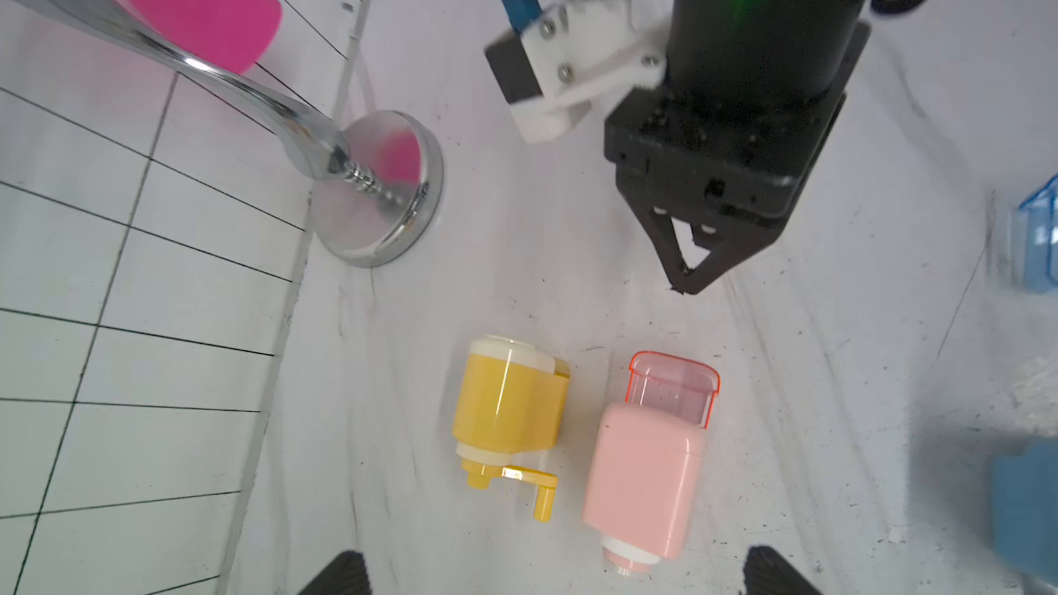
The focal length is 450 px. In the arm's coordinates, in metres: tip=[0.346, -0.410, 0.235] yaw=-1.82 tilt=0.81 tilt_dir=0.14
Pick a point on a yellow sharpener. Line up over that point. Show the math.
Yellow sharpener: pixel (509, 410)
Where the gripper would land: (635, 494)
Error right in the image ~ -0.071 m
Error up in the image ~ 0.041 m
Image right, in the arm's axes = (cos(yaw), sin(yaw)) = (cos(-1.82), sin(-1.82)) = (-0.247, -0.969)
Image up, in the arm's axes = (-sin(yaw), cos(yaw)) = (0.969, -0.247)
Move = error right * image right + error up * image up = -0.071 * (-0.247, -0.969) + 0.041 * (0.969, -0.247) = (0.057, 0.059) m
Target = tip + move = (0.346, -0.410) + (0.057, 0.059) = (0.403, -0.351) m
Length of the move = sqrt(0.057**2 + 0.059**2) = 0.082 m
Lined up to begin with (within 0.02 m)? 0.082 >= 0.02, so no
